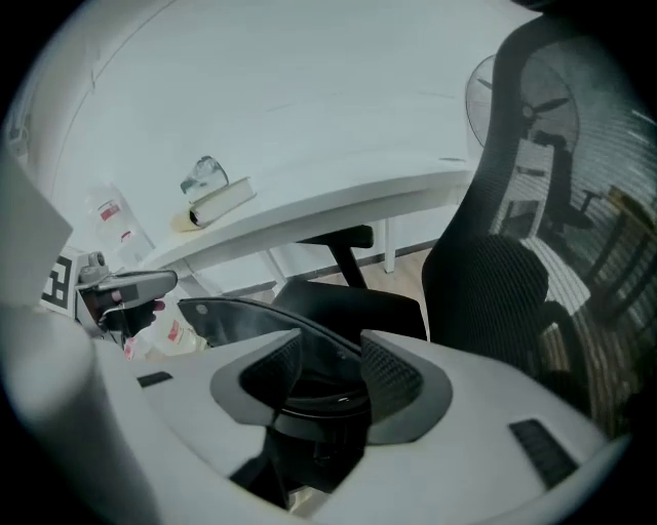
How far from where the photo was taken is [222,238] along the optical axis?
0.734ft

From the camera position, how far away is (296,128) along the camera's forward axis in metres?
0.632

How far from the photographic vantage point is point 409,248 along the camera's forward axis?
1.189 m

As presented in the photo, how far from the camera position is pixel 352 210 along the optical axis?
0.245 m

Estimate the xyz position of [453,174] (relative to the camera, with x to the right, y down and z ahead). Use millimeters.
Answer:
(202, -137, 197)

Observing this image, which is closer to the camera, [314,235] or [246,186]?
[314,235]

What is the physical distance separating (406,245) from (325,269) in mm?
675

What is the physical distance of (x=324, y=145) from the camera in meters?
0.698

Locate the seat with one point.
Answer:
(349, 303)

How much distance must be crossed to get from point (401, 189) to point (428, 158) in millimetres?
237

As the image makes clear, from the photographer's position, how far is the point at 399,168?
0.249m

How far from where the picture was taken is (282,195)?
256 millimetres

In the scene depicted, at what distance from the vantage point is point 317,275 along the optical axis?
126.7 cm

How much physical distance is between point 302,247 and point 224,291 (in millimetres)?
864

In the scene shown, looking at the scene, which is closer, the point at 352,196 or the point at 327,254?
the point at 352,196

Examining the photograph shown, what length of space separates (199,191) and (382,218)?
1.161 feet

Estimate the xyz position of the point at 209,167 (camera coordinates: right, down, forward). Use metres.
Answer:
(-0.237, -0.179, 0.234)

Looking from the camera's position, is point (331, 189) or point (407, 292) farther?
point (407, 292)
